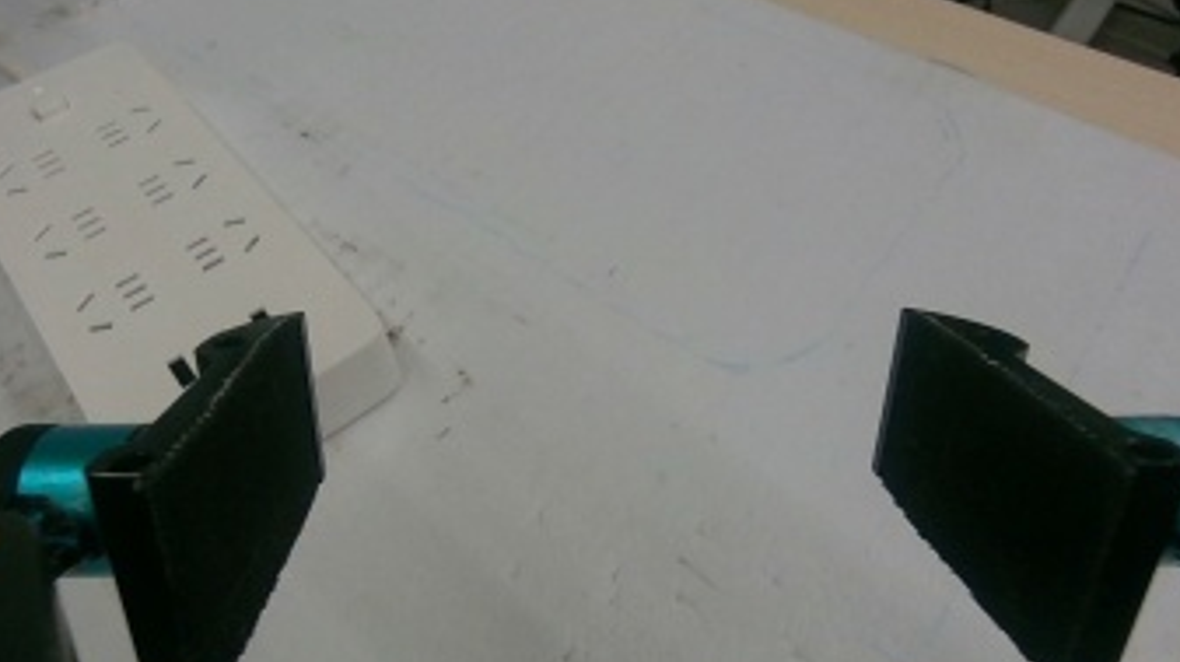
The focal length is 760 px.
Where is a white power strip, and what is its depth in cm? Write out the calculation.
Pixel: (148, 246)
Edge pixels: (41, 328), (271, 200)
Size in pixels = √((271 - 41)² + (328 - 200)²) = 263 px
Physical size ≈ 8.4 cm
Distance = focal length × physical size / size in pixels = 760 × 8.4 / 263 = 24.3 cm
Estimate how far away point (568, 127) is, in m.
0.326
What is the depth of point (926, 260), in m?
0.275
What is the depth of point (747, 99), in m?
0.331
